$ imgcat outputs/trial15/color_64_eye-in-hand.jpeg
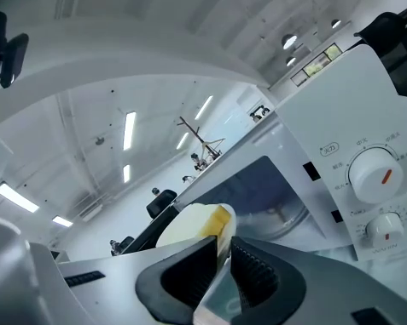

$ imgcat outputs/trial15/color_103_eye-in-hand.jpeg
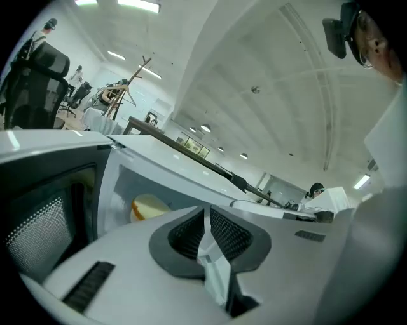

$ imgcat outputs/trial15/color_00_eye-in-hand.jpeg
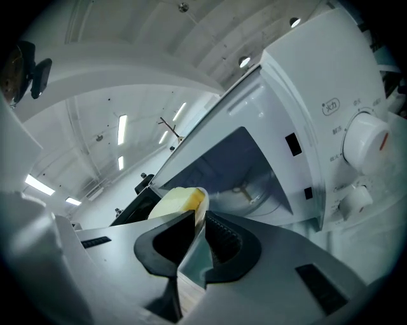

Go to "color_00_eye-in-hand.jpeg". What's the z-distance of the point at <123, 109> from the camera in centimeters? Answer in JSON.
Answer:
{"estimate_cm": 227}
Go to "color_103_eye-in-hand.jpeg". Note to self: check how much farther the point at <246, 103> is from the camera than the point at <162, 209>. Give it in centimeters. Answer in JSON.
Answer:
{"estimate_cm": 260}
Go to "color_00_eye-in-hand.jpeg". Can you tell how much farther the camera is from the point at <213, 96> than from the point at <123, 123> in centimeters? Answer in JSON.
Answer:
{"estimate_cm": 196}
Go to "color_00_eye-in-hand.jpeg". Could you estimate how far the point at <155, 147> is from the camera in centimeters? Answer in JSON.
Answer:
{"estimate_cm": 506}
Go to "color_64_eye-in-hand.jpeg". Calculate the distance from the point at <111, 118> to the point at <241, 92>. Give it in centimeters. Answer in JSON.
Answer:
{"estimate_cm": 419}
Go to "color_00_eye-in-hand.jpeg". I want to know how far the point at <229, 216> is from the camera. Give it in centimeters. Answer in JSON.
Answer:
{"estimate_cm": 9}
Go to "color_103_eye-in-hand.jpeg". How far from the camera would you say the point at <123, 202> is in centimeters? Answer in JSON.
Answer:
{"estimate_cm": 22}
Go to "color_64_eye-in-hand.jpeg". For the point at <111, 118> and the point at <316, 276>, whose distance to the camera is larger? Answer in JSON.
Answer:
{"estimate": "point at <111, 118>"}
